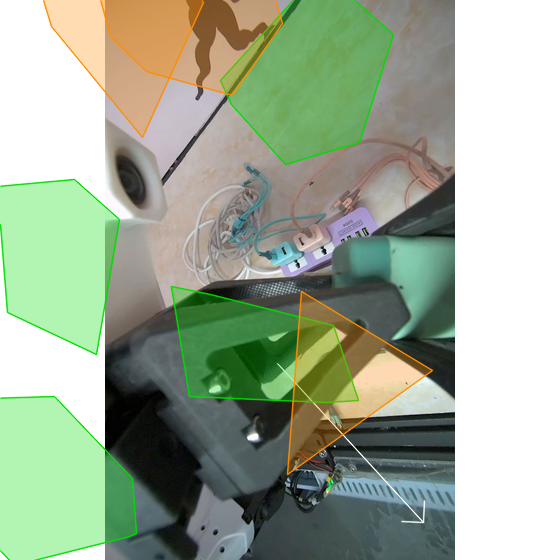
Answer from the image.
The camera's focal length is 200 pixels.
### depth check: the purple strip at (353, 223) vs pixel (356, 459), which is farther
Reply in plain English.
Comparing how far the purple strip at (353, 223) and pixel (356, 459) are from the camera, the farther is pixel (356, 459).

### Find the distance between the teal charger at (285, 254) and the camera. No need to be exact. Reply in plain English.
From where the picture was taken, the teal charger at (285, 254) is about 31cm away.

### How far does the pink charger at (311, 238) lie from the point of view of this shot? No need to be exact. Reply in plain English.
The z-distance from the camera to the pink charger at (311, 238) is 28cm.

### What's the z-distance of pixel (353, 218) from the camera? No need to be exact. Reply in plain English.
In camera coordinates, pixel (353, 218) has a depth of 29cm.

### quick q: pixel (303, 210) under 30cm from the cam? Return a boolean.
False

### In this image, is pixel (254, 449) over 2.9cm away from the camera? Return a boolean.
True

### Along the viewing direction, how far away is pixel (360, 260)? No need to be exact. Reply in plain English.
The estimated depth of pixel (360, 260) from the camera is 8cm.

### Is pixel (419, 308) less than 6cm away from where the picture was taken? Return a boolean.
False

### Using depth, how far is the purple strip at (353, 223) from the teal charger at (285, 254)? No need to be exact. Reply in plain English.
The teal charger at (285, 254) lies at a distance from the purple strip at (353, 223) of about 11cm.

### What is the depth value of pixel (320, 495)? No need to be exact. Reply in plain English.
The camera sees pixel (320, 495) at a depth of 37cm.

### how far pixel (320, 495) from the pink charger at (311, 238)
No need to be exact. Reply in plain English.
Taking depth into account, pixel (320, 495) and the pink charger at (311, 238) are 48cm apart.

